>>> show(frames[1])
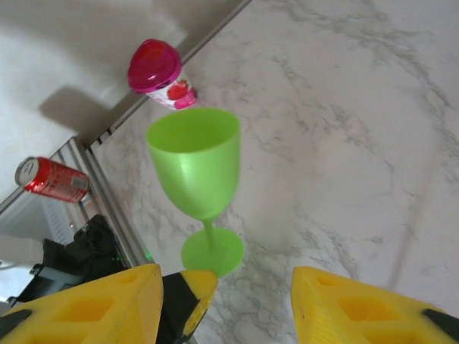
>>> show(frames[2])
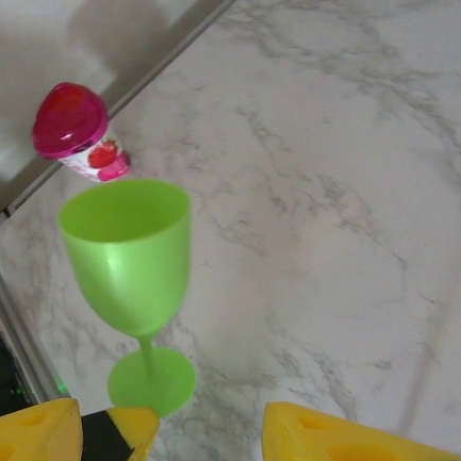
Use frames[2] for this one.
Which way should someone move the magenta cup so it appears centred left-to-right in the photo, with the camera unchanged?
Right
